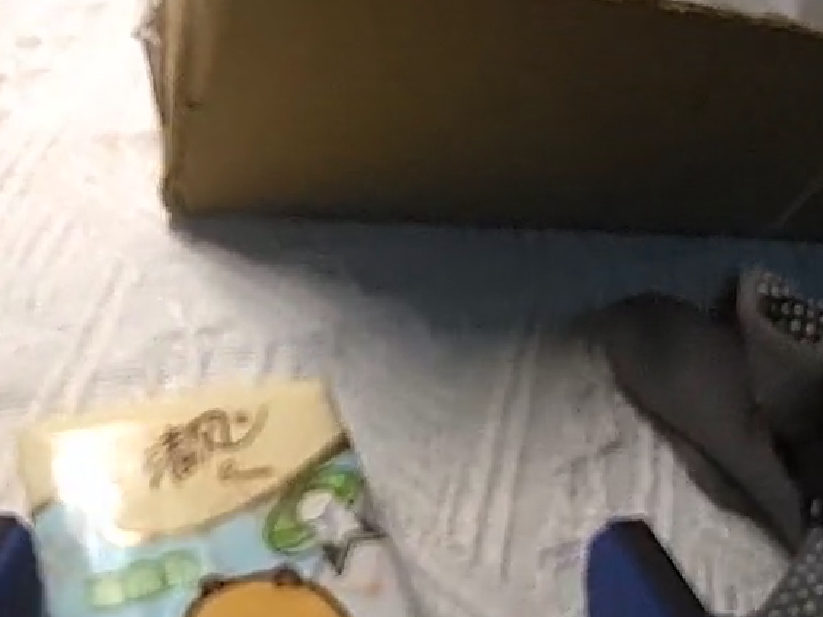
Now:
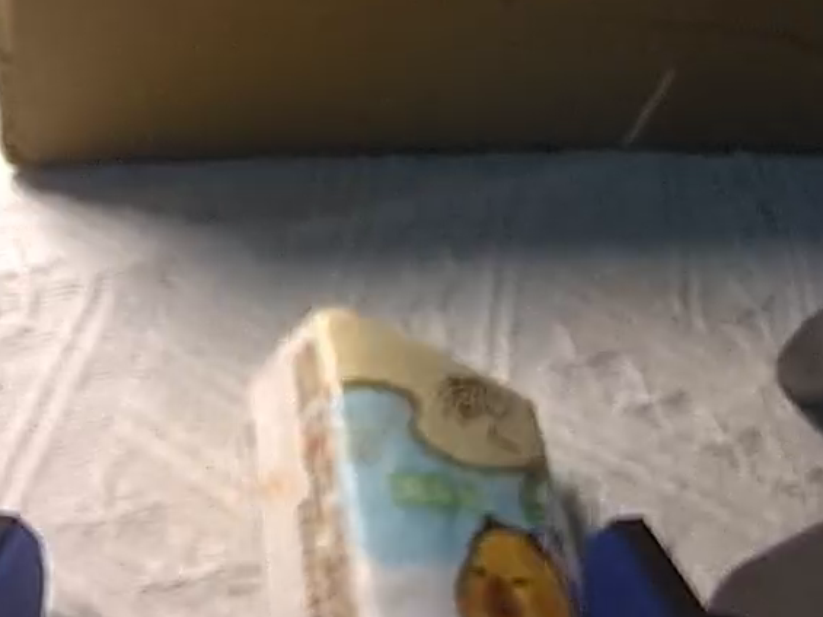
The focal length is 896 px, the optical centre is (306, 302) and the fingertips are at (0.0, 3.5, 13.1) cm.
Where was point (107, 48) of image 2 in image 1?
[291, 101]
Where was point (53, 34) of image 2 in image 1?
[243, 82]
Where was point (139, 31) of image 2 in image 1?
[338, 90]
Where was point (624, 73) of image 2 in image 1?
[776, 166]
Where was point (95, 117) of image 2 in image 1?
[265, 169]
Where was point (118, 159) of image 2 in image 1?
[280, 214]
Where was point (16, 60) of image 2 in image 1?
[203, 107]
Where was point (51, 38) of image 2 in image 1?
[240, 86]
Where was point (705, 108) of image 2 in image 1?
out of view
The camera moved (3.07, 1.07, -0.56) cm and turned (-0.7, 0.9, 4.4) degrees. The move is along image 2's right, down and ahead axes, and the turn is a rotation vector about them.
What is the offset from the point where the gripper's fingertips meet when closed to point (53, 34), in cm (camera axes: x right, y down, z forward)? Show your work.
Match in image 1: (243, 82)
Lens distortion: too large to triangulate
Estimated depth ~ 15.1 cm
Right of the camera ~ -4.5 cm
Down from the camera ~ -4.8 cm
From the fingertips = (right, down, depth) - fingertips = (-4.5, -4.8, 15.1) - (0.0, 3.5, 13.1) = (-4.5, -8.3, 2.0) cm
If I closed now, would that point be between the fingertips? no
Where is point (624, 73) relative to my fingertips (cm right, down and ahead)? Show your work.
Match in image 1: (776, 166)
Lens distortion: too large to triangulate
Estimated depth ~ 18.3 cm
Right of the camera ~ 7.0 cm
Down from the camera ~ -5.0 cm
From the fingertips = (right, down, depth) - fingertips = (7.0, -5.0, 18.3) - (0.0, 3.5, 13.1) = (7.0, -8.5, 5.2) cm
If I closed now, would that point be between the fingertips? no
